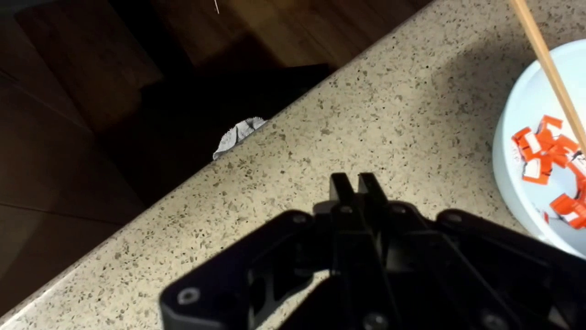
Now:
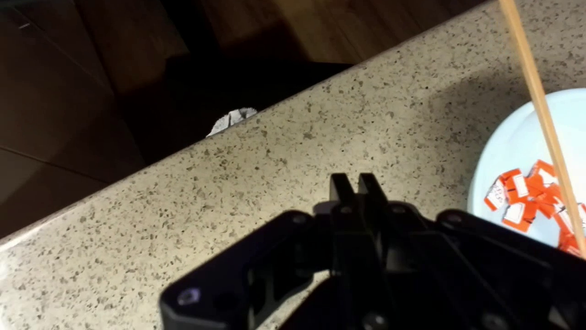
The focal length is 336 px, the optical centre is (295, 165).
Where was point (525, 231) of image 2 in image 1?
[546, 184]
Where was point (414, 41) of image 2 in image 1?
[406, 26]
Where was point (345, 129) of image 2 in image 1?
[359, 119]
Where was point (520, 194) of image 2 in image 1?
[534, 150]
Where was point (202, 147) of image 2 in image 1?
[224, 161]
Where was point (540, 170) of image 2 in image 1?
[547, 125]
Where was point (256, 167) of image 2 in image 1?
[282, 171]
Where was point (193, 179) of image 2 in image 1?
[222, 194]
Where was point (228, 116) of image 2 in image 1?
[234, 129]
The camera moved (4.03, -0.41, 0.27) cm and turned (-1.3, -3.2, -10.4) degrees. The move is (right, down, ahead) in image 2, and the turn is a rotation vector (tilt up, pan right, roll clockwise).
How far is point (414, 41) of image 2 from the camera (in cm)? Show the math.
In image 1: (406, 26)
Lens distortion: small
Without the rotation = (406, 26) rotated by (1.3, 3.2, 10.4) degrees = (453, 39)
Parallax in x = 453 - 414 = 39 px
Pixels from centre = 453 - 295 = 158 px
Depth = (focal length · move right - pixels from centre · move ahead) / parallax = (336 · 4.03 - 158 · 0.27) / 39 = (1354.08 - 42.66) / 39 = 1311.42 / 39 = 33.6 cm
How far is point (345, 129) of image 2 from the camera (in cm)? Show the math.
In image 1: (359, 119)
Lens distortion: small
Without the rotation = (359, 119) rotated by (1.3, 3.2, 10.4) degrees = (387, 125)
Parallax in x = 387 - 345 = 42 px
Pixels from centre = 387 - 295 = 92 px
Depth = (focal length · move right - pixels from centre · move ahead) / parallax = (336 · 4.03 - 92 · 0.27) / 42 = (1354.08 - 24.84) / 42 = 1329.24 / 42 = 31.6 cm
